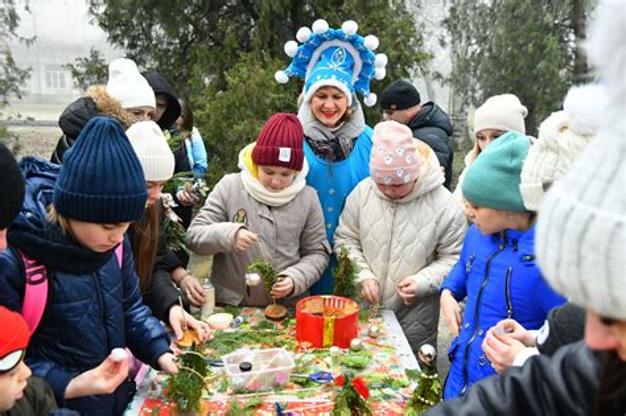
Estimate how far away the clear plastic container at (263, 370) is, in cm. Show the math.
Edge pixels: (223, 367), (295, 366)
True span parallel to the image plane ~ 27.6 cm
Apparent span = sqrt((295 - 223)**2 + (367 - 366)**2) = 72 px
Focal length ~ 560 px
Depth = focal length * true span / apparent span = 560 * 27.6 / 72 = 214.7 cm
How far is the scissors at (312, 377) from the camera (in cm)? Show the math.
Edge pixels: (292, 377), (333, 377)
True span parallel to the image plane ~ 16.0 cm
Apparent span = 333 - 292 = 41 px
Depth = focal length * true span / apparent span = 560 * 16.0 / 41 = 218.5 cm
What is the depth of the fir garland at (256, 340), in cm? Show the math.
Edge pixels: (206, 345), (293, 336)
True span parallel to the image plane ~ 39.3 cm
Apparent span = sqrt((293 - 206)**2 + (345 - 336)**2) = 87 px
Depth = focal length * true span / apparent span = 560 * 39.3 / 87 = 253.0 cm
